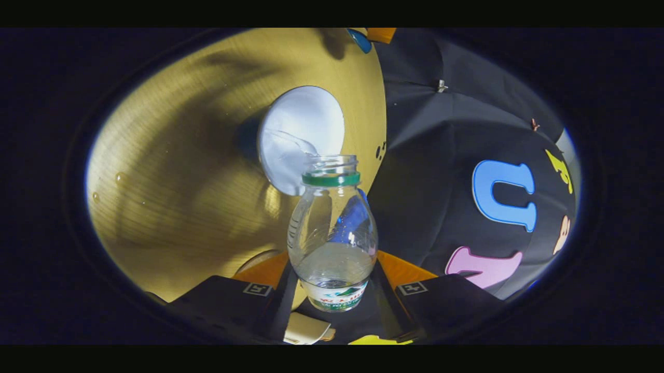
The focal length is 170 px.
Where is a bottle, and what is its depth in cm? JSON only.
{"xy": [333, 234], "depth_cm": 9.8}
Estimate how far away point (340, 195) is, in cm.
9.7
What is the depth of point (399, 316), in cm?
5.9
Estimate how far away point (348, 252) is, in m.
0.101
